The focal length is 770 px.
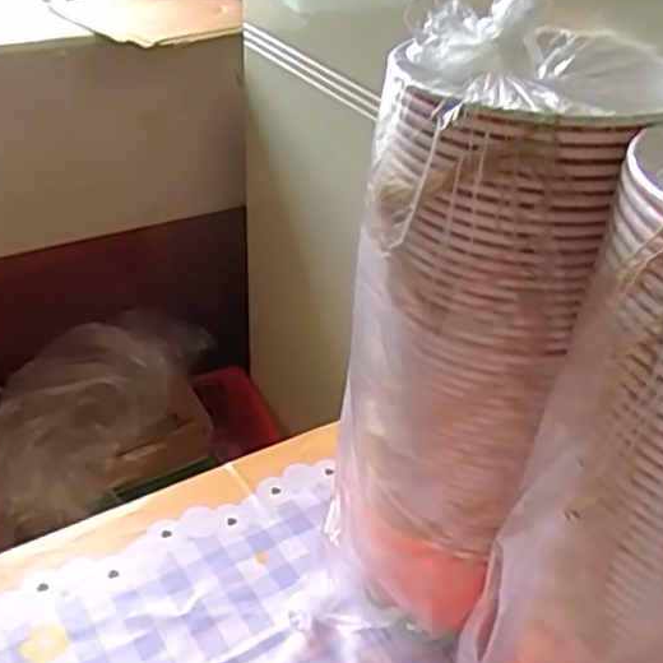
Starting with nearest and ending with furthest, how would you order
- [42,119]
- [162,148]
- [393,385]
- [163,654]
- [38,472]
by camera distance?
1. [393,385]
2. [163,654]
3. [38,472]
4. [42,119]
5. [162,148]

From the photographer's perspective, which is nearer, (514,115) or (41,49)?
(514,115)

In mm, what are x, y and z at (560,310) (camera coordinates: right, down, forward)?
(126, -12, 427)

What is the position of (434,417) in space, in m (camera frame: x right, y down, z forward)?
(0.064, 0.054, 0.485)

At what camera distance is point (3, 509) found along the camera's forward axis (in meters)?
0.87

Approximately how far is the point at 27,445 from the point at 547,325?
715 millimetres

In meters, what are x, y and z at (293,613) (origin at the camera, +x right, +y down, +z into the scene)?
(-0.031, 0.231, 0.639)

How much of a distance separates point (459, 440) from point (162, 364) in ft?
2.31

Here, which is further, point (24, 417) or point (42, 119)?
point (42, 119)

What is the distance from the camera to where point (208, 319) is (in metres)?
1.22

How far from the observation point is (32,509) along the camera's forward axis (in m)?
0.87

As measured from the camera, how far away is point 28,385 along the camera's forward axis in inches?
39.57

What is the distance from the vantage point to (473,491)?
51.1 cm

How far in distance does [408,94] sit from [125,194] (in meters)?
0.87

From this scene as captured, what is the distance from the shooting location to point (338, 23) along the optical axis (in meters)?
1.21

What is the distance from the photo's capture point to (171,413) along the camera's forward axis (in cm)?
113.6

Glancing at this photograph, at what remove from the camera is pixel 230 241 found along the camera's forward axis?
4.070 ft

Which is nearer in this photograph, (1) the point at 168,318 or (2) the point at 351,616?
(2) the point at 351,616

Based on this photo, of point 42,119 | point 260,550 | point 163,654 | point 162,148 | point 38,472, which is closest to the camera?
point 163,654

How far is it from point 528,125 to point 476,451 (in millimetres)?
211

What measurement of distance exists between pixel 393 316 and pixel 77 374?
2.161 ft

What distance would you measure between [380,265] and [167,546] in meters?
0.38

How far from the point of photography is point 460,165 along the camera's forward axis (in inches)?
15.41
